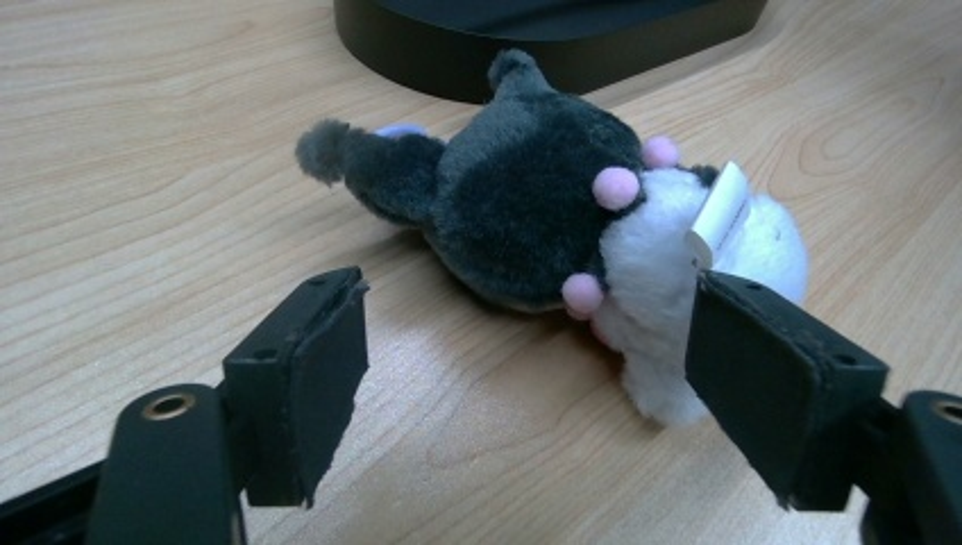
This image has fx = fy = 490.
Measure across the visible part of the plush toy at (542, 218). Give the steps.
True size ≈ 6.0 cm
Endpoints: (486, 298), (614, 118)
Size in the image = √((614 − 486)² + (298 − 118)²) = 221 px
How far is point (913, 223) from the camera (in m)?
0.202
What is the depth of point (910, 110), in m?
0.267
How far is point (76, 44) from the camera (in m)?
0.209
